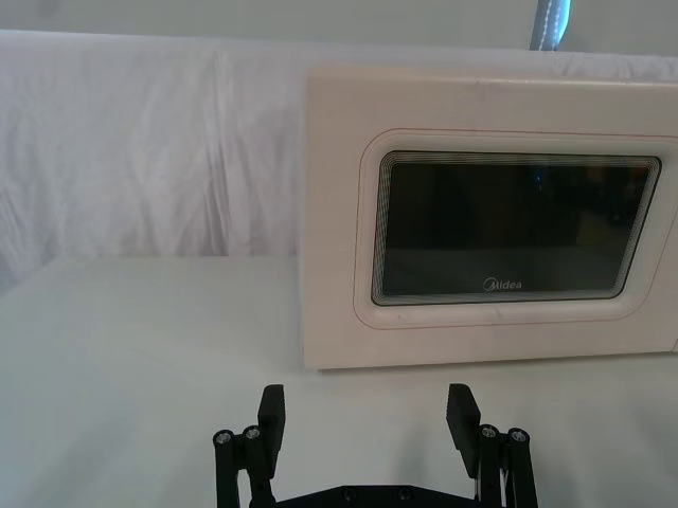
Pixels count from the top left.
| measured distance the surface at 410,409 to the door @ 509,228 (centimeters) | 16.6 |
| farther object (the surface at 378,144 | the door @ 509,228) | door @ 509,228 |
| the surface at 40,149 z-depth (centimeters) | 60.9 |
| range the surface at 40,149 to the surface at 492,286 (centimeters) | 64.8 |
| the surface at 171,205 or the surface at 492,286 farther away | surface at 171,205 |
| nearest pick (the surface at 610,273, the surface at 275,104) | surface at 610,273 |
